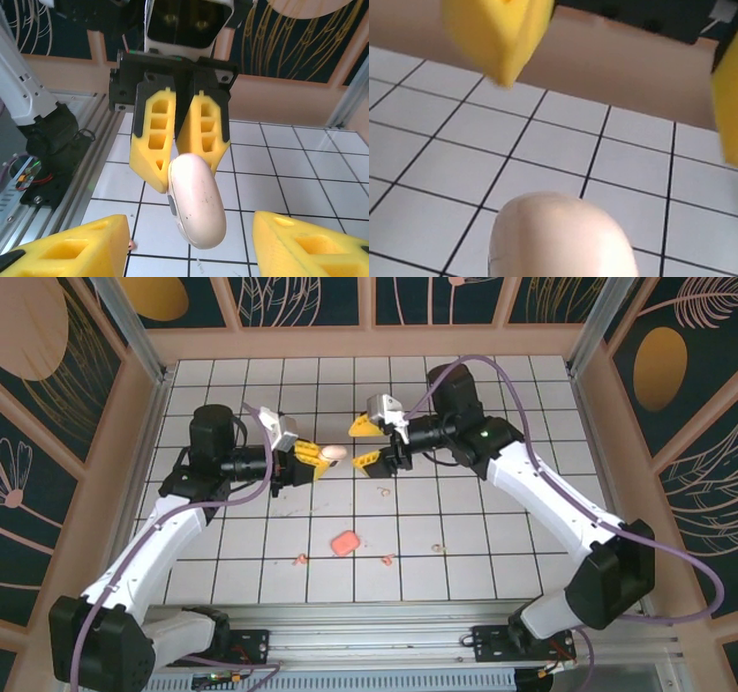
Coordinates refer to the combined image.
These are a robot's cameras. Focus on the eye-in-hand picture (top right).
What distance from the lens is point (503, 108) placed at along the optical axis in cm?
71.3

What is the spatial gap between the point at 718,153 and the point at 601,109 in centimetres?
18.1

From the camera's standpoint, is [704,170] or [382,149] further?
[704,170]

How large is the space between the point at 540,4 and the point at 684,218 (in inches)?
19.13

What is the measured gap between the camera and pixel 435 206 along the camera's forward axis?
52.7 cm

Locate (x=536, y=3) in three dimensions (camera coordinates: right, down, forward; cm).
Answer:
(-0.4, -3.1, 11.7)

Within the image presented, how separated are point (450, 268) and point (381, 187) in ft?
0.46

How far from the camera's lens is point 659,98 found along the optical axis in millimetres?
809

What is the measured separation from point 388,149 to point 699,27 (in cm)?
49.3

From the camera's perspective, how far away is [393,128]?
2.094 feet

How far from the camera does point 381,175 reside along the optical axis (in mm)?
559

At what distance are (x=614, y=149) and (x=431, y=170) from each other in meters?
0.24

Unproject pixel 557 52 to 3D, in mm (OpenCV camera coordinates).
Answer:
(7, -136, 811)

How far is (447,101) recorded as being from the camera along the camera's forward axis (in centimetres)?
71.0

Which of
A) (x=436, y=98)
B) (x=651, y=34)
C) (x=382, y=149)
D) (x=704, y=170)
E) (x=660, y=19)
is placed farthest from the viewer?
(x=651, y=34)

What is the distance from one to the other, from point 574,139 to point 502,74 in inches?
22.24

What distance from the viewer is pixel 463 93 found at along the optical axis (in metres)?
0.73

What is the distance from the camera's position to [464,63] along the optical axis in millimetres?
863

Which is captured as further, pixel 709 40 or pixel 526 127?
pixel 709 40

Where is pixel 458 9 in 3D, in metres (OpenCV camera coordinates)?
(-0.022, -0.030, 0.119)

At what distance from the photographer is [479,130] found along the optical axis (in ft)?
2.17

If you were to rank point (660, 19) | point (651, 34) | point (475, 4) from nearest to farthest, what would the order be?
point (475, 4) < point (660, 19) < point (651, 34)

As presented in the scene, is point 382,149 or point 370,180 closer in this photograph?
point 370,180
